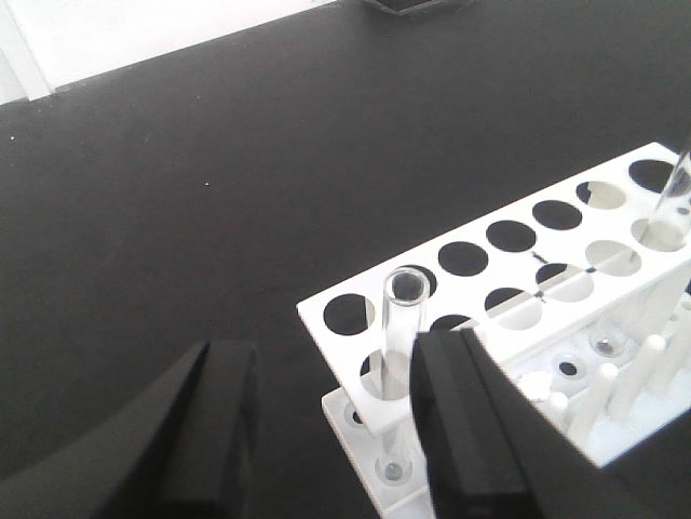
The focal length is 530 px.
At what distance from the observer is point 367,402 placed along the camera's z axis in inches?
8.10

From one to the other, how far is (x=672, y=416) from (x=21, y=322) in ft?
1.33

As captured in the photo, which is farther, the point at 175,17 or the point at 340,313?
the point at 175,17

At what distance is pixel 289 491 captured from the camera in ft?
0.89

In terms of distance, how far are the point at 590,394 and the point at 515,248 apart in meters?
0.07

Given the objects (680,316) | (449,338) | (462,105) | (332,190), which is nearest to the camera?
(449,338)

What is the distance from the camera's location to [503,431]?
0.272ft

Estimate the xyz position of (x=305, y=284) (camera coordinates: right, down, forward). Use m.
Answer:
(-0.020, 0.035, 0.375)

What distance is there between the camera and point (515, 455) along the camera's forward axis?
0.08m

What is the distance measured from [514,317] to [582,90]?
382 millimetres

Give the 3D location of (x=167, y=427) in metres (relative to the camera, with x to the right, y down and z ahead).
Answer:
(-0.025, 0.030, 0.083)

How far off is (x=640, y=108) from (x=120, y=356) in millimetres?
477

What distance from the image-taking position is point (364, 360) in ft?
0.72

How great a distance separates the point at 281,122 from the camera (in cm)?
53.4

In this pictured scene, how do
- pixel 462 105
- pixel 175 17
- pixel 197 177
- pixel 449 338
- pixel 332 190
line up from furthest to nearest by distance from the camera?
pixel 175 17 → pixel 462 105 → pixel 197 177 → pixel 332 190 → pixel 449 338

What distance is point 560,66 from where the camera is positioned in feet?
1.82

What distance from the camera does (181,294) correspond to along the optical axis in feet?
1.25

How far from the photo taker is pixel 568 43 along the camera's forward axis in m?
0.59

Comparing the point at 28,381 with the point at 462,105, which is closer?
the point at 28,381

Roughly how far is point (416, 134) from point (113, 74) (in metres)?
0.38

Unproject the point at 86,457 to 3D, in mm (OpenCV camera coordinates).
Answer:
(-33, 30, 73)

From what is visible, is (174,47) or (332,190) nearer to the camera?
(332,190)

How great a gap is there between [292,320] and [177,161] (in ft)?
0.75
